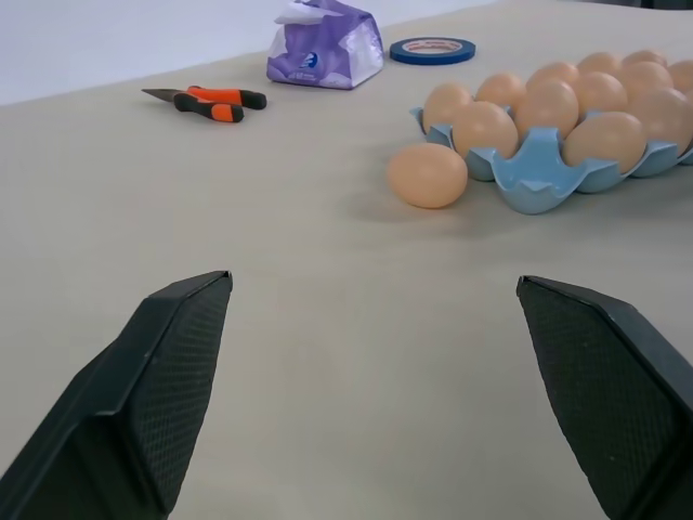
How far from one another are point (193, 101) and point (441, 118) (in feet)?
0.882

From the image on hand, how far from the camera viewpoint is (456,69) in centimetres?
52.5

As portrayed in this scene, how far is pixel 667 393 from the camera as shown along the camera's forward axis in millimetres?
58

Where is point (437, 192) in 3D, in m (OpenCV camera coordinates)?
(0.055, -0.039, 0.247)

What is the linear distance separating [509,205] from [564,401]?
192mm

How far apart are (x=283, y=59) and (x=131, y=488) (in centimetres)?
53.5

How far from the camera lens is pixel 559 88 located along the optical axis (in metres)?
0.274

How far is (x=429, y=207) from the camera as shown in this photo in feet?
0.842

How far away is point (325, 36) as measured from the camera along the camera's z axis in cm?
49.3

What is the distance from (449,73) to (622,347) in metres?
0.520

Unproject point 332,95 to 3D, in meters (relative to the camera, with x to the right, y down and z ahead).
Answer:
(-0.011, -0.180, 0.469)

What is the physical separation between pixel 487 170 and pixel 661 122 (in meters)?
0.105

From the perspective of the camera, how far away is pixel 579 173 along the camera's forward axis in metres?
0.238

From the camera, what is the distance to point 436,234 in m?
0.241

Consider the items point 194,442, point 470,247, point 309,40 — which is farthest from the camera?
point 309,40

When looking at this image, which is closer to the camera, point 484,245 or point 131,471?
point 131,471

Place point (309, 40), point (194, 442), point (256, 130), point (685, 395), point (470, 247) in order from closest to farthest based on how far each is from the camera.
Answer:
point (685, 395), point (194, 442), point (470, 247), point (256, 130), point (309, 40)

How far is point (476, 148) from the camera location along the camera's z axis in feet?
0.846

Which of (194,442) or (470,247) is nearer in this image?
(194,442)

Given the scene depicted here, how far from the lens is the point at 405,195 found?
25.7 cm

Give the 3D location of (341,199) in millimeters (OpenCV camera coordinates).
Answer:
(-1, -39, 280)

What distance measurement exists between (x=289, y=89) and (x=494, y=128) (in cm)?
30.7

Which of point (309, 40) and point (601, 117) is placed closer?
point (601, 117)
